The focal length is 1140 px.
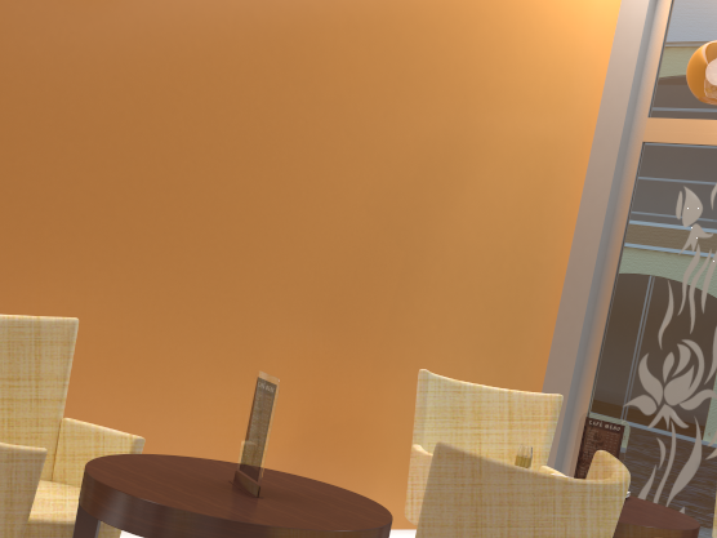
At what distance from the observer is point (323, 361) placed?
558cm

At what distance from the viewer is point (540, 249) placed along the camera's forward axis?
6591 mm

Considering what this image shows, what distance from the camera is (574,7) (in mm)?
6532

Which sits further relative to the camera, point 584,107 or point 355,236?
point 584,107

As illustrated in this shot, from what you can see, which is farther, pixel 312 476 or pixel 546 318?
pixel 546 318

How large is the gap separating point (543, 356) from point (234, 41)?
2781 millimetres

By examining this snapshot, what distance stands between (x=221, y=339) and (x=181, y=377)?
25 cm

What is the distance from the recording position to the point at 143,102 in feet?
15.7

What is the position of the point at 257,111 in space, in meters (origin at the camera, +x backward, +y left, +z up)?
(-5.16, 0.44, 0.69)

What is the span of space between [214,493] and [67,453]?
102cm

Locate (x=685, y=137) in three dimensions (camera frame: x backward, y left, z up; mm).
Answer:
(-6415, -1853, 747)

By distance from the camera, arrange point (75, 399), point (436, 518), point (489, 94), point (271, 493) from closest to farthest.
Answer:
point (436, 518) < point (271, 493) < point (75, 399) < point (489, 94)

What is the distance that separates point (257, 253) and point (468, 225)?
1399mm

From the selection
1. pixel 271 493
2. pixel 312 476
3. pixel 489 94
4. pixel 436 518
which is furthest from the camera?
pixel 489 94

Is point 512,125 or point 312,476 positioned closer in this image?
point 312,476

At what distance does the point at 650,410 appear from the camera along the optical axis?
629 cm

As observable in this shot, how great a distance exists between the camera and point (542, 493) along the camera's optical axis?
2397mm

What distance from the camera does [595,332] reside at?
6643 millimetres

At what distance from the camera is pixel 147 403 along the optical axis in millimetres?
4952

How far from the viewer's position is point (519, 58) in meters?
6.27

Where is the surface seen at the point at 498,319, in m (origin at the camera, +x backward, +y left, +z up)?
(-6.41, -0.79, -0.28)

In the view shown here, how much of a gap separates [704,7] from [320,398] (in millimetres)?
3155

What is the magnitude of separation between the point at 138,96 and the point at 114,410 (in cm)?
130
